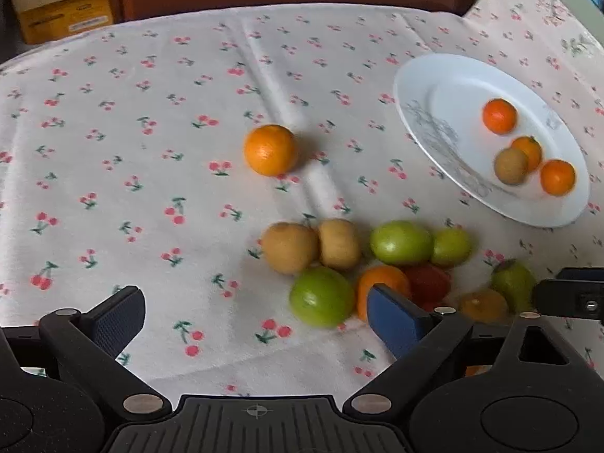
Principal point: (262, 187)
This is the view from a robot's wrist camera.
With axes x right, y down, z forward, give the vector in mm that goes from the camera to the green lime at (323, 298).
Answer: (30, 48, 178)
